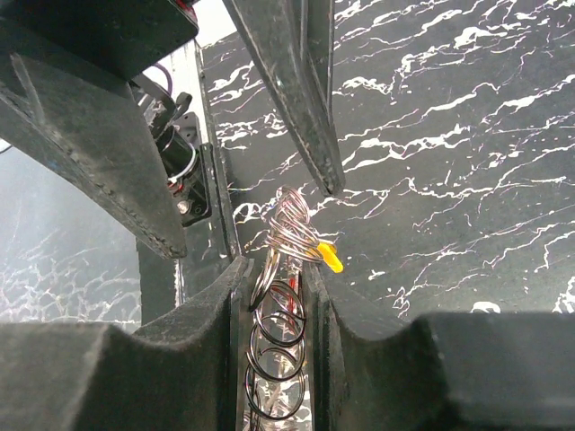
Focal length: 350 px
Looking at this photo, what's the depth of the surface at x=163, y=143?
It's roughly 432 millimeters from the lens.
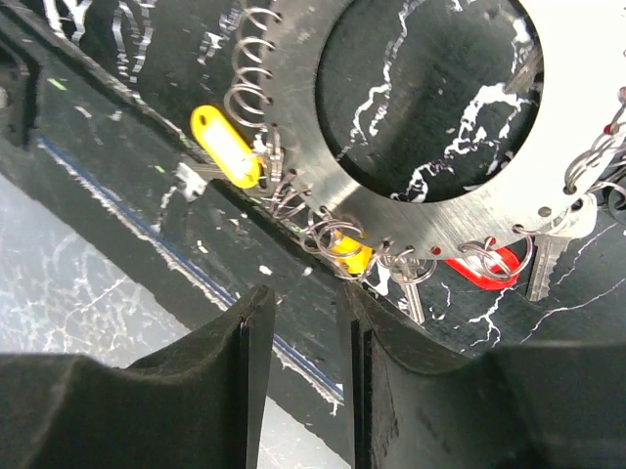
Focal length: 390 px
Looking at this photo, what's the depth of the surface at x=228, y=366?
It's roughly 77 millimeters from the lens.
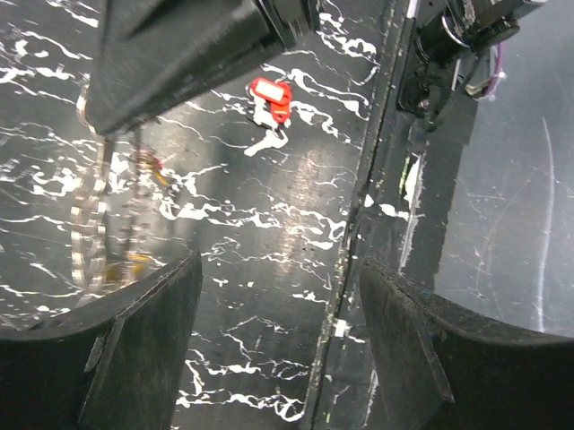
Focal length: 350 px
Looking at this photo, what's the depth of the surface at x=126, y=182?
It's roughly 384 millimeters from the lens.
